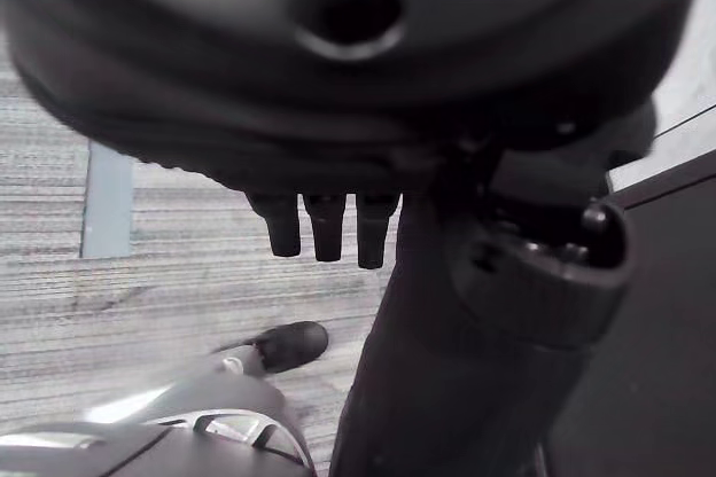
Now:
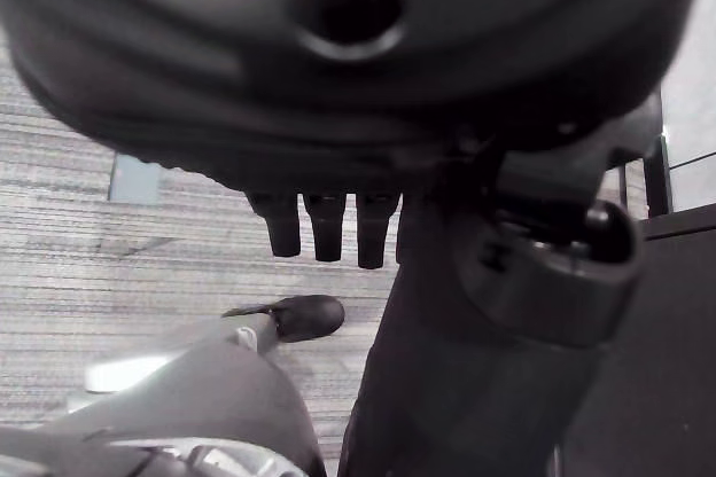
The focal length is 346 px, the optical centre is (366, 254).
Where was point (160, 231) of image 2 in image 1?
moved
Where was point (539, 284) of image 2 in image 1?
[530, 288]
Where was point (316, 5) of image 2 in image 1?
on the gripper
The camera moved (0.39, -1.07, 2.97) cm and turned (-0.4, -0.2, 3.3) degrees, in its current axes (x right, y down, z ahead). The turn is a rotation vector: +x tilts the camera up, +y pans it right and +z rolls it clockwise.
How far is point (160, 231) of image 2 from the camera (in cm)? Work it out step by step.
Same point in image 1: it moved, so can't triangulate
Depth ≈ 5.3 cm
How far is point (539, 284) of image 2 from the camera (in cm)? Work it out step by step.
Same point in image 1: (530, 288)
Lens distortion: small
With the camera's turn undone = (530, 288) rotated by (0.4, 0.2, -3.3) degrees = (533, 276)
Disparity in y = 276 − 284 = -8 px, too small to triangulate
Depth ≈ 51.8 cm
